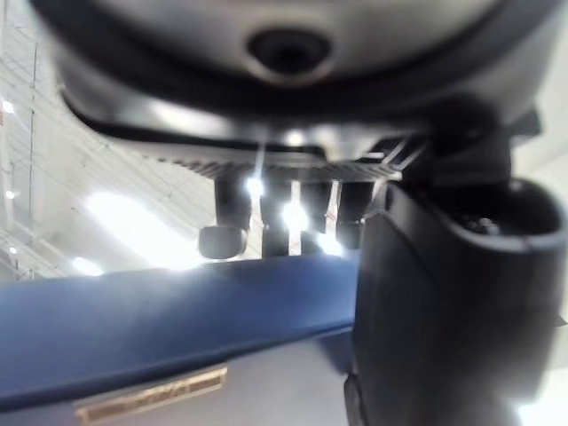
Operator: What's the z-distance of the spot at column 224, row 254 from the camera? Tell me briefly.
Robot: Roughly 4.3 inches.
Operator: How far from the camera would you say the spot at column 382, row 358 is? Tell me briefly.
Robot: Maybe 2.7 inches.
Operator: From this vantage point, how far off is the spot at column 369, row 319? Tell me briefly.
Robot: 2.8 inches.
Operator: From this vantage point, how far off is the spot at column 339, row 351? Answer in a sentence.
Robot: The camera is 3.5 inches from the spot at column 339, row 351.
